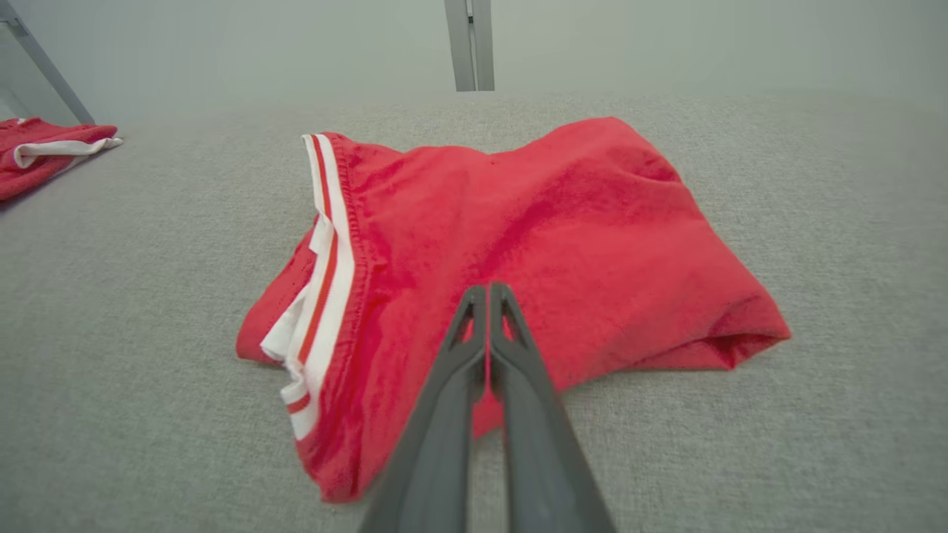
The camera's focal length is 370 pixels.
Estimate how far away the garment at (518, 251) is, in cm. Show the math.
Real span ≈ 22.3 cm
Edge pixels: (237, 349), (689, 193)
Apparent span = √((689 - 237)² + (349 - 193)²) = 478 px
Depth = focal length · real span / apparent span = 370 · 22.3 / 478 = 17.3 cm
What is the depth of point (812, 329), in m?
0.157
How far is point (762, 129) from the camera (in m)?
0.284
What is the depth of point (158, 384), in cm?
17.4
